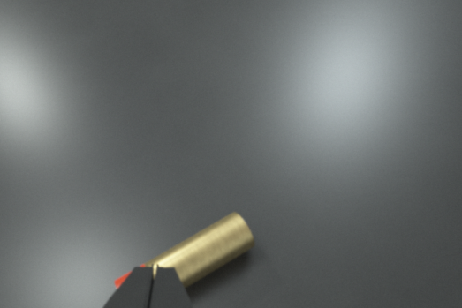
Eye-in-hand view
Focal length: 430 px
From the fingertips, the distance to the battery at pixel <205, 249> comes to 3.1 cm.
